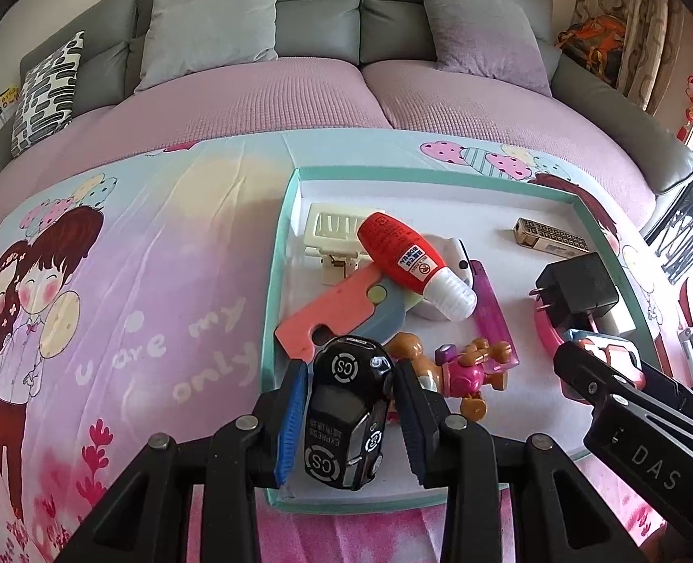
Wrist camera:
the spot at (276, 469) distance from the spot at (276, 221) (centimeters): 20
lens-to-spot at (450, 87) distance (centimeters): 49
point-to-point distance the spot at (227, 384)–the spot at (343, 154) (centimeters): 24
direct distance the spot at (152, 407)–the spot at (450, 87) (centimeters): 68
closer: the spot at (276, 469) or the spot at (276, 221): spot at (276, 469)
